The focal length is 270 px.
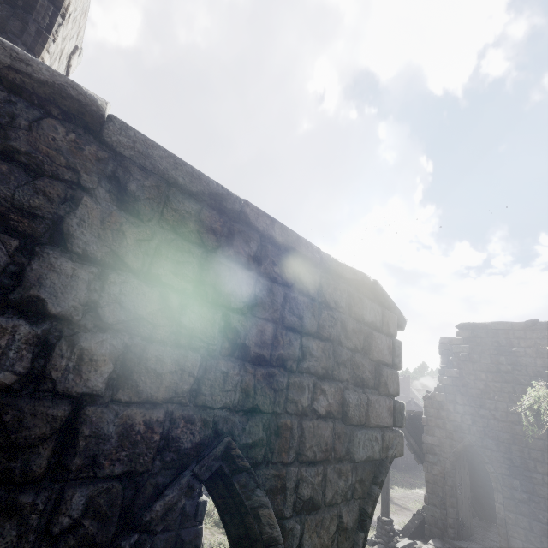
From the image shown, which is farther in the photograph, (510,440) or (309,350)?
(510,440)

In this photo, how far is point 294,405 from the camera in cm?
277

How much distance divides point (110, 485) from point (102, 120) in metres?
2.40

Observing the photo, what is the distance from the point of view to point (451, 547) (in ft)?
38.1

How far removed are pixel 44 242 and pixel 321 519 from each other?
3436 millimetres

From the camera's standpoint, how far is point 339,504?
2969 millimetres

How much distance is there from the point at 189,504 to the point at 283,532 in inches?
138

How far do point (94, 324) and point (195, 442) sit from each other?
3.72 feet

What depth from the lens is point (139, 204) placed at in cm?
206

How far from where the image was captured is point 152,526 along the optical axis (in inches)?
69.1

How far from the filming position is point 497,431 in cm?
1231

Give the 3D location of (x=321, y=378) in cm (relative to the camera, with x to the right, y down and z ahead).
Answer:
(54, 118, 311)

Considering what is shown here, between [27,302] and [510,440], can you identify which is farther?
[510,440]

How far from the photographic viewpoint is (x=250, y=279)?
8.71 feet

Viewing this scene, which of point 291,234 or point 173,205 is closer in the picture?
point 173,205

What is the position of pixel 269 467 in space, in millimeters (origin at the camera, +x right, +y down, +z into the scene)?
(-42, 1729, 2453)

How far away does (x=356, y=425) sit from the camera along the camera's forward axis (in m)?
3.33

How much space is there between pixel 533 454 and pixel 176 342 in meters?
16.3

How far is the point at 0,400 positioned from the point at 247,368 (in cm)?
159

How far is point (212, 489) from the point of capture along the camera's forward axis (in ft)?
7.28

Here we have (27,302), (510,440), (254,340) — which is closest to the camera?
(27,302)

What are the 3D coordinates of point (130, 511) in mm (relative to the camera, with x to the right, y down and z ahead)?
(-901, 1493, 1722)

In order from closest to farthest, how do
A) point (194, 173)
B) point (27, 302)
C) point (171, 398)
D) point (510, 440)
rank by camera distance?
point (27, 302) < point (171, 398) < point (194, 173) < point (510, 440)
